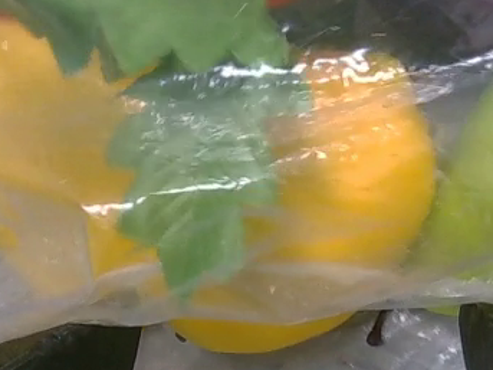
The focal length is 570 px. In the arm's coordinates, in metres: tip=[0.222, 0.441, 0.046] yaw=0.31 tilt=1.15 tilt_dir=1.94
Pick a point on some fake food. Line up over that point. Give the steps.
Fake food: at (334, 183)
Spot straight below the gripper: (314, 320)
Offset right in the picture: about 0.013 m
Offset up in the picture: about 0.022 m
Picture right, in the arm's axes = (cos(yaw), sin(yaw)) = (cos(0.31), sin(0.31)) = (0.952, 0.305)
Picture up, in the arm's axes = (-sin(yaw), cos(yaw)) = (-0.305, 0.952)
Move = offset right * picture right + offset up * picture up = 0.013 * (0.952, 0.305) + 0.022 * (-0.305, 0.952) = (0.006, 0.025) m
New position = tip + move = (0.222, 0.441) + (0.006, 0.025) = (0.228, 0.466) m
Length of the move = sqrt(0.006^2 + 0.025^2) = 0.026 m
Lined up before the move (within 0.02 m)? 0.026 >= 0.02, so no
